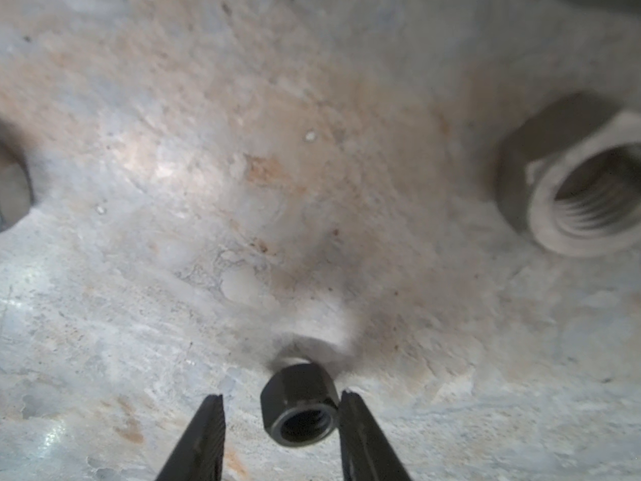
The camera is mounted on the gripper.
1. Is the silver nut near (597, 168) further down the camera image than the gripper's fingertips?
No.
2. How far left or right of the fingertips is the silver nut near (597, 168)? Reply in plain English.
Something like 6.2 cm to the right.
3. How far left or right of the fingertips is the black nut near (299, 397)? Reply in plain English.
Something like 0.6 cm to the right.
